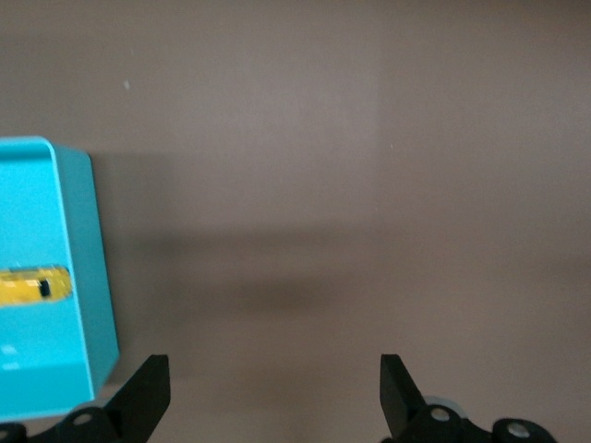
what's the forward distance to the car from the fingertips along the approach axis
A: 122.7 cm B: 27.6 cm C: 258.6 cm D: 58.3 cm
B: 27.6 cm
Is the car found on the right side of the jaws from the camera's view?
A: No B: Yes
A: No
